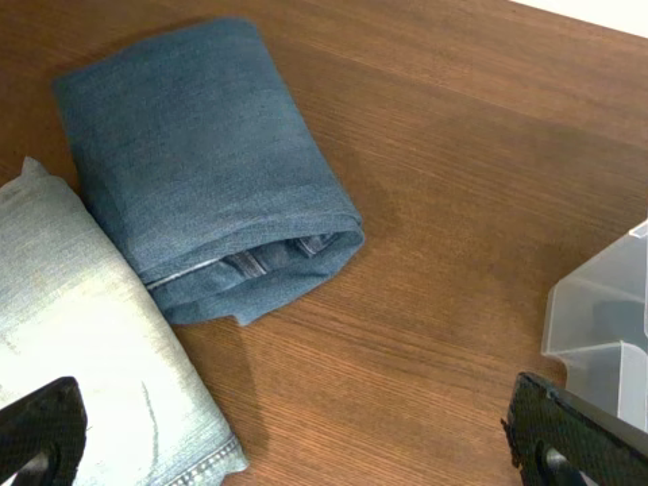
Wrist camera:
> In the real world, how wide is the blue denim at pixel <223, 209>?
Approx. 17.4 cm.
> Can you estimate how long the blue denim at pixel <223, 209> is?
Approx. 24.9 cm.
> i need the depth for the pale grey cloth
Approx. 28.7 cm.
